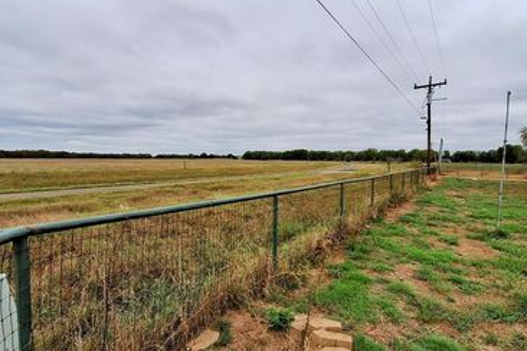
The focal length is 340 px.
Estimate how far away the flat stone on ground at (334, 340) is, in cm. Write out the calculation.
Opposite edges: (310, 338), (353, 340)
True span: about 35.8 cm
Span in the image = sqrt((353 - 310)^2 + (340 - 338)^2) = 43 px
Depth = focal length * true span / span in the image = 340 * 35.8 / 43 = 283.1 cm
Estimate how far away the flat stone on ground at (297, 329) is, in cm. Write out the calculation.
Opposite edges: (301, 315), (296, 341)
True span: about 24.7 cm
Span in the image = sqrt((301 - 296)^2 + (341 - 315)^2) = 26 px
Depth = focal length * true span / span in the image = 340 * 24.7 / 26 = 323.0 cm
